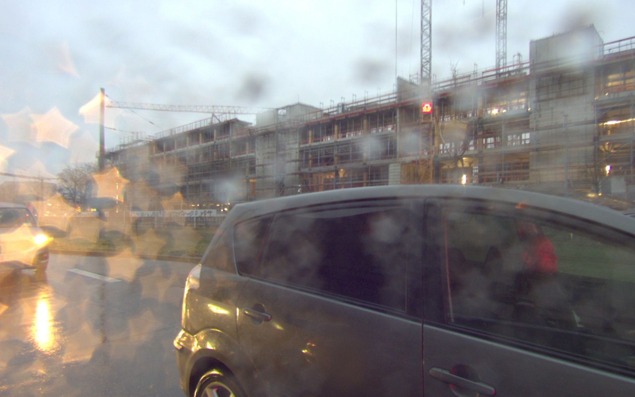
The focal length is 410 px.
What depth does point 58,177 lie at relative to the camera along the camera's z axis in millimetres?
30214

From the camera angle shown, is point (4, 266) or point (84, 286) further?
point (4, 266)

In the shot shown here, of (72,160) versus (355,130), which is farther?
(355,130)

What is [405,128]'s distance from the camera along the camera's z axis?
54607mm

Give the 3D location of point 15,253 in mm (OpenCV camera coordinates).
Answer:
(-7070, 1245, 9813)

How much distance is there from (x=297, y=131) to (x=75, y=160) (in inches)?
1546

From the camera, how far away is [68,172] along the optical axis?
30662mm

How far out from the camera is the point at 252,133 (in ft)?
236

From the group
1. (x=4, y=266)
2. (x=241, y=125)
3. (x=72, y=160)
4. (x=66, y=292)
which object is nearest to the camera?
(x=66, y=292)

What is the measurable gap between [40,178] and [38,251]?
110 feet

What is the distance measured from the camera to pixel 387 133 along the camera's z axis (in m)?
54.3

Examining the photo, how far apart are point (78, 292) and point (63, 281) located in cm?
139

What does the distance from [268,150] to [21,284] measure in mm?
62768

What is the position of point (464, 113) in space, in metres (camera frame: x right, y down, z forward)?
(3.56, -1.98, 9.80)

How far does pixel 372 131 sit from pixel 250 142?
28.3 metres

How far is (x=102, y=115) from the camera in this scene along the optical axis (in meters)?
27.9

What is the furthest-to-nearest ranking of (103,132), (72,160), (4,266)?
(72,160) > (103,132) > (4,266)

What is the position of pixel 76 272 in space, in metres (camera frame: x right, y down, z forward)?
(-6.09, 1.83, 10.51)

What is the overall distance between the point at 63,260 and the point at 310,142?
52412mm

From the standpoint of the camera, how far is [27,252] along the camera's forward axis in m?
9.95

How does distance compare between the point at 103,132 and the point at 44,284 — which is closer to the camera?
the point at 44,284

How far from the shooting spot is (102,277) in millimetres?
9667

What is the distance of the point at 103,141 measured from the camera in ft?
91.5
